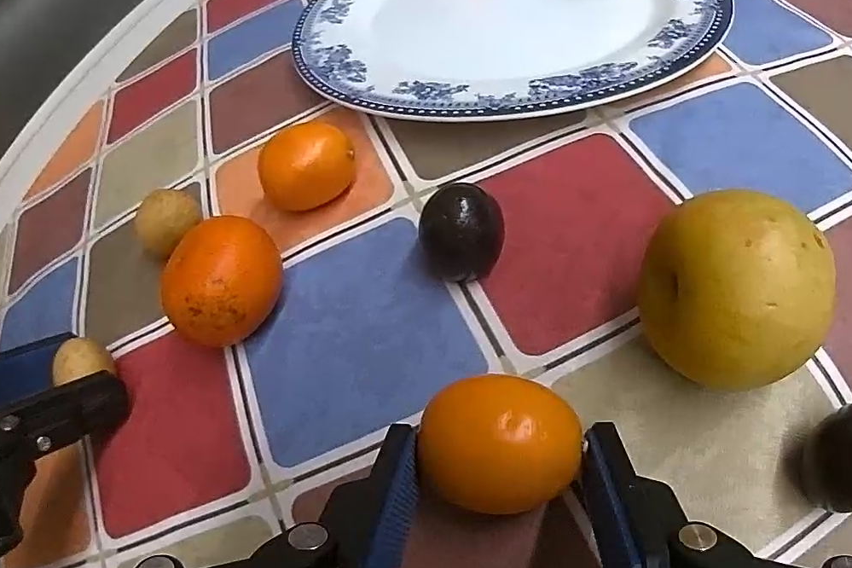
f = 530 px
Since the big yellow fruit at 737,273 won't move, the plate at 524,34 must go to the right in the image to meet it.
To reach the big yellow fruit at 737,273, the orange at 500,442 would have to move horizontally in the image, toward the right.
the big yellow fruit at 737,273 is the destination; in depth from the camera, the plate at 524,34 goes closer
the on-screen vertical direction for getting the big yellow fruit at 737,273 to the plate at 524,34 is up
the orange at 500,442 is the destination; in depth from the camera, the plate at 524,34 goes closer
